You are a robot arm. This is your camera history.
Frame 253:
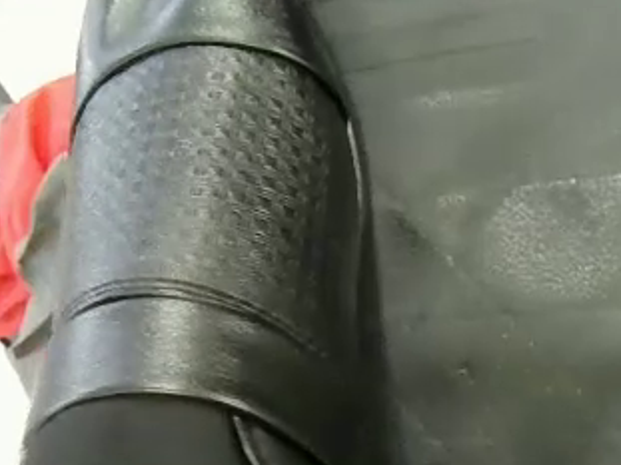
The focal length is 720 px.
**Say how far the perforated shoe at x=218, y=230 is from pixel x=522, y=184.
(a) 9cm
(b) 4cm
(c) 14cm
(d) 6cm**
(a) 9cm

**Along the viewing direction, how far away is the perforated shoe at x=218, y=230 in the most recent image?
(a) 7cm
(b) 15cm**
(b) 15cm

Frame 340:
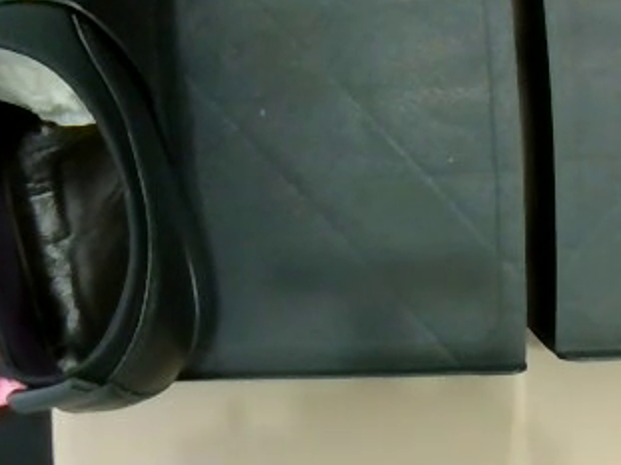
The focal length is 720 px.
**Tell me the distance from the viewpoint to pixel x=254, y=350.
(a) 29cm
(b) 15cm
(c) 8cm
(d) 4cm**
(a) 29cm

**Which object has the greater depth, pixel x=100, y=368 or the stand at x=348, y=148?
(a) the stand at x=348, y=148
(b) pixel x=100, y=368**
(a) the stand at x=348, y=148

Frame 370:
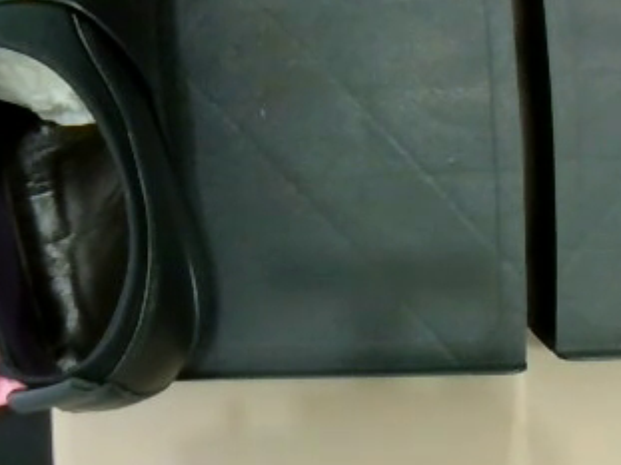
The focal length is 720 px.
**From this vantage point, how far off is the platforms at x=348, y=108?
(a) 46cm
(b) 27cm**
(b) 27cm

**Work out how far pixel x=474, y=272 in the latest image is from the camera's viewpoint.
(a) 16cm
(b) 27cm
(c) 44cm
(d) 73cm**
(b) 27cm

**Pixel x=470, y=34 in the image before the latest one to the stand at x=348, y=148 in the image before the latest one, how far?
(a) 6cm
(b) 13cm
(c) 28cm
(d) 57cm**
(a) 6cm

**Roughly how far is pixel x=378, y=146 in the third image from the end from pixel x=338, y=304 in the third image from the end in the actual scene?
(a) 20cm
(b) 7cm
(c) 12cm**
(b) 7cm

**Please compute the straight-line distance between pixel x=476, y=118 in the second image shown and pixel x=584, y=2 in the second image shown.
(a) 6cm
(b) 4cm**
(a) 6cm

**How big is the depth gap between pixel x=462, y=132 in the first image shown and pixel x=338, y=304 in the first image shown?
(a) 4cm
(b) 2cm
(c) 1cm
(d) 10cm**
(a) 4cm

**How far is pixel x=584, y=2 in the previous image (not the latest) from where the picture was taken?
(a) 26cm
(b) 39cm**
(a) 26cm

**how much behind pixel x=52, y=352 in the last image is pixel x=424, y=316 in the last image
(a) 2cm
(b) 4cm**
(b) 4cm

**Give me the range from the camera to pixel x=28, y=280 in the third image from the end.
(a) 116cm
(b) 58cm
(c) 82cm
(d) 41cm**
(b) 58cm

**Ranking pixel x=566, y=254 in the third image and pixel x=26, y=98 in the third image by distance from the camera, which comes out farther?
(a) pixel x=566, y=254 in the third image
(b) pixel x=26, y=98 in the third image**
(a) pixel x=566, y=254 in the third image

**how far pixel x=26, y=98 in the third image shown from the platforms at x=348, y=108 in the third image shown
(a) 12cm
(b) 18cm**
(a) 12cm

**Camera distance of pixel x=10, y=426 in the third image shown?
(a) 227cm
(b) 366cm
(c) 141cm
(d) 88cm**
(d) 88cm

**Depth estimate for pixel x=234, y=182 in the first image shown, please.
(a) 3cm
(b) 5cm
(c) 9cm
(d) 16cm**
(d) 16cm

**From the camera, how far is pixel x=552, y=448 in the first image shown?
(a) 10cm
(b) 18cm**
(b) 18cm

